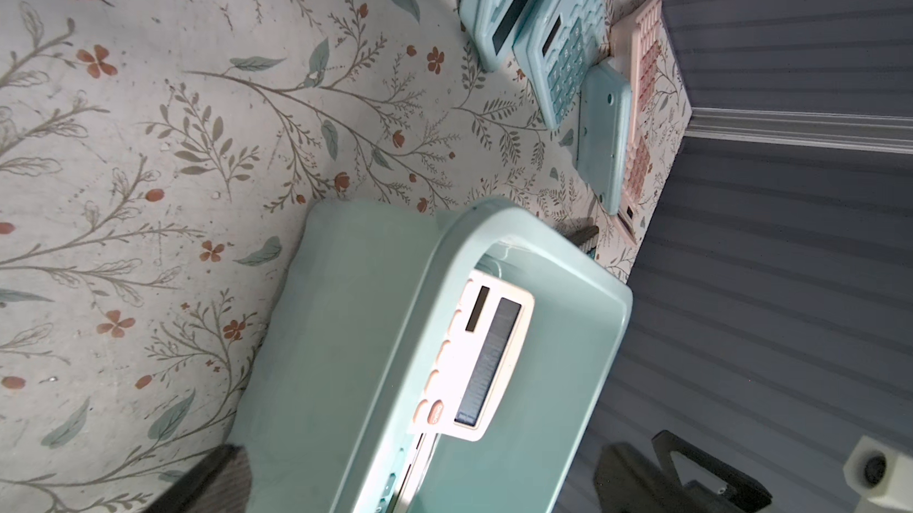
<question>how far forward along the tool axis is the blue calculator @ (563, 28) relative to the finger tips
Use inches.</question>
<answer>Approx. 11.6 inches</answer>
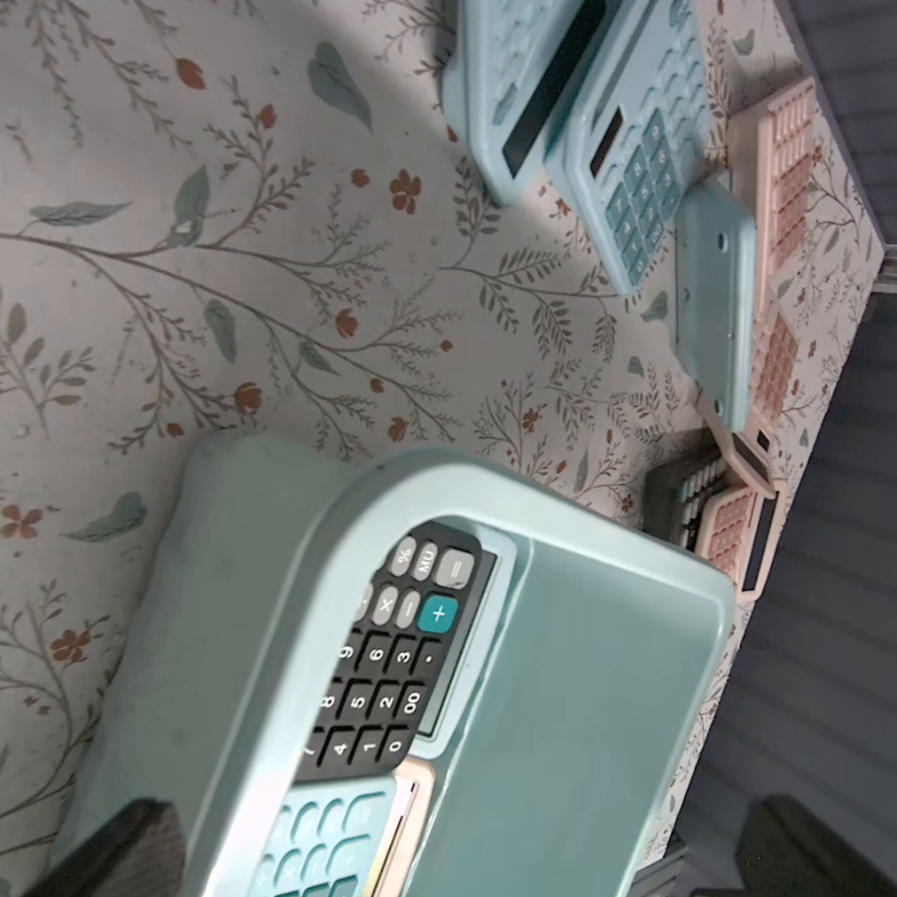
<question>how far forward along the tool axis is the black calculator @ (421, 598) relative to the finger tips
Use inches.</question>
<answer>Approx. 5.7 inches</answer>
